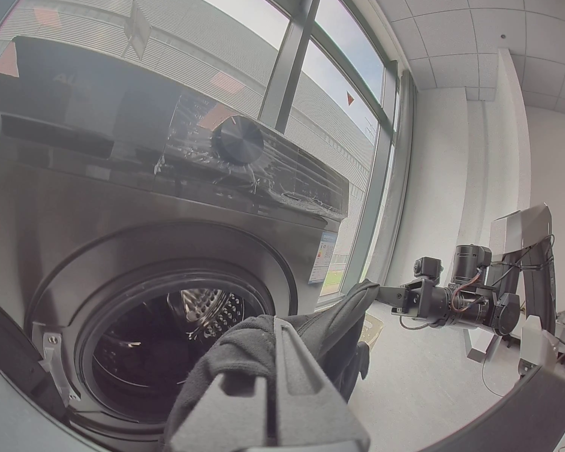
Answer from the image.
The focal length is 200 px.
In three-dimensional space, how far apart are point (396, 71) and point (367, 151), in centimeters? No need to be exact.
~126 cm.
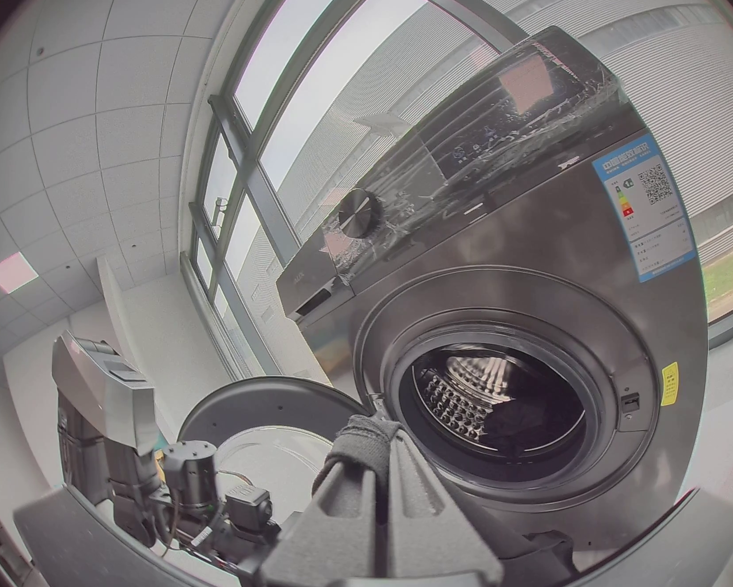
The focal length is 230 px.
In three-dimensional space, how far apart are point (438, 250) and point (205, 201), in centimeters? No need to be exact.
~320 cm.
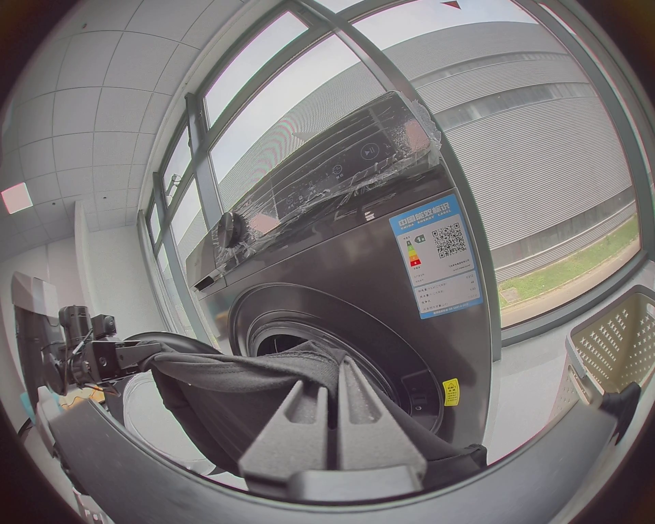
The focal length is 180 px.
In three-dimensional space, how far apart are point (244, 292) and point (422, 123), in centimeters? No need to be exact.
~34 cm.
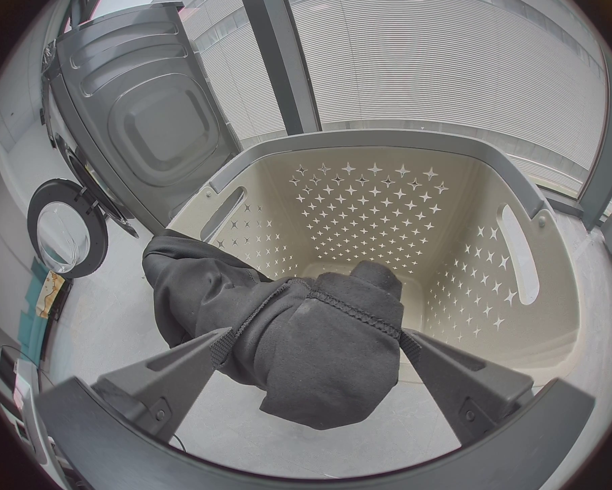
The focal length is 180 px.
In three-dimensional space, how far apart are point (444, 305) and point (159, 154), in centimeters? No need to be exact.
~66 cm.
